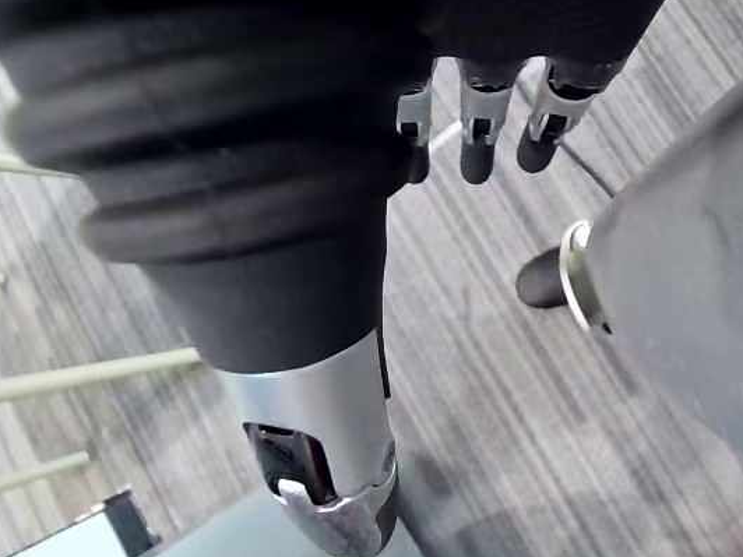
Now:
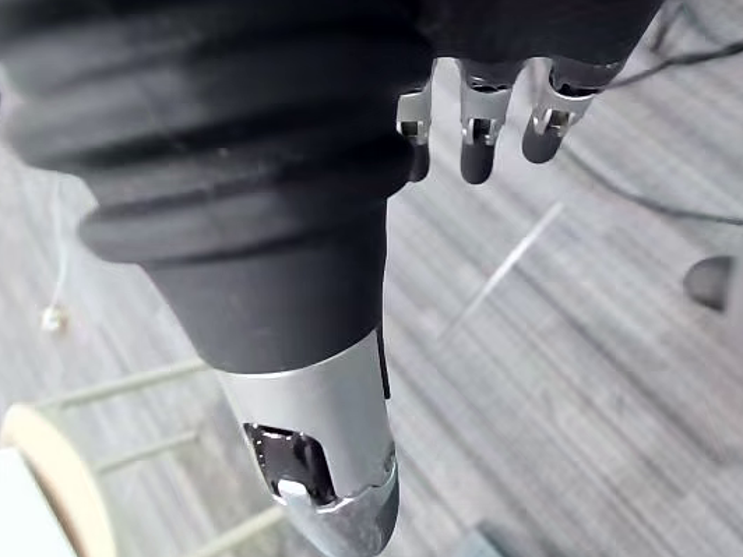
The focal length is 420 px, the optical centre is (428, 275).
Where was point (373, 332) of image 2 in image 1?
on the gripper
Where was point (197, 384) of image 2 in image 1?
[17, 216]
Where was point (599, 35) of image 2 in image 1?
on the gripper
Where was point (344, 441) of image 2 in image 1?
on the gripper
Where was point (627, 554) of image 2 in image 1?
[514, 465]
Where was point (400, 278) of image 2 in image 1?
hidden
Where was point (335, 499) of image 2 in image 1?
on the gripper
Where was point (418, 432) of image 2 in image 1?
hidden
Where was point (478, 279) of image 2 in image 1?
hidden
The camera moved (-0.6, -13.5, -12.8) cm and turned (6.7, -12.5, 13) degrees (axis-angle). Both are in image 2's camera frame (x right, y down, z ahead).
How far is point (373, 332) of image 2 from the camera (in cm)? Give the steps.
Match in image 1: it moves with the camera, so can't triangulate
Depth by eye ≈ 6.8 cm
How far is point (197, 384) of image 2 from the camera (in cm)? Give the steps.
Match in image 1: (17, 216)
Lens distortion: small
Corrected for the turn = (17, 216) rotated by (-6.7, 12.5, -13) degrees = (168, 340)
Shift in y = 340 - 384 = -44 px
Pixels from centre = 340 - 275 = 65 px
Depth = (focal length · move down - pixels from centre · move ahead) / shift = (420 · (-13.5) - 65 · (-12.8)) / (-44) = (-5670 - (-832)) / (-44) = -4838 / (-44) = 110.0 cm
